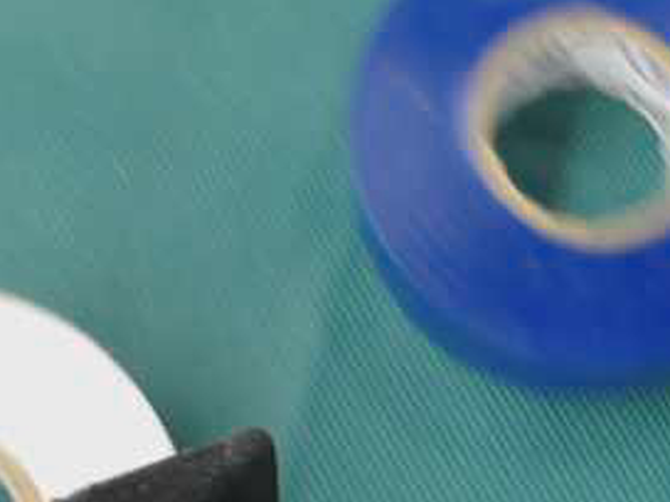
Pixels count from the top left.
Point (488, 252) appears at a camera distance of 0.240 meters.
Point (269, 171) appears at a camera distance of 0.266 meters.
Point (94, 362) appears at a camera distance of 0.236 meters.
Point (528, 57) appears at a camera distance of 0.255 meters.
Point (346, 242) appears at a camera distance of 0.261 meters.
Point (77, 392) appears at a camera distance of 0.234 meters.
Point (33, 77) appears at a camera distance of 0.272 meters.
